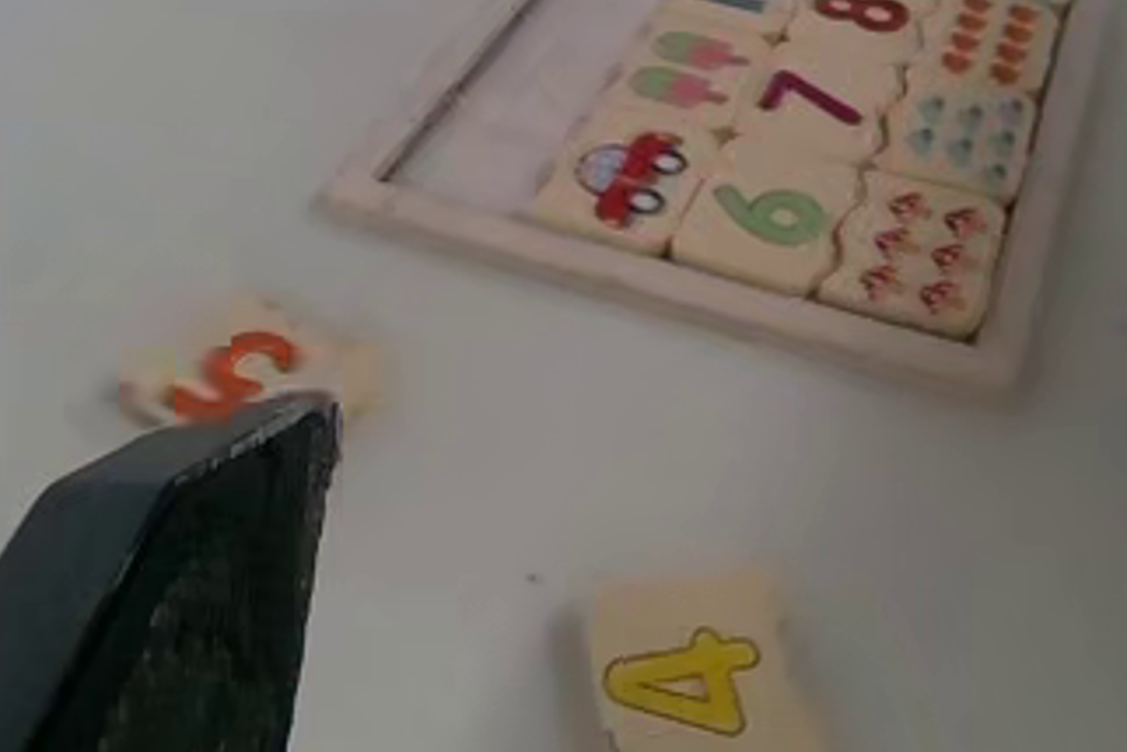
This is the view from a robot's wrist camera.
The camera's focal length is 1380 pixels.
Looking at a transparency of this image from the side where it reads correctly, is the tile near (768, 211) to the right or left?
right

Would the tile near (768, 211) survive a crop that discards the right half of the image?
no

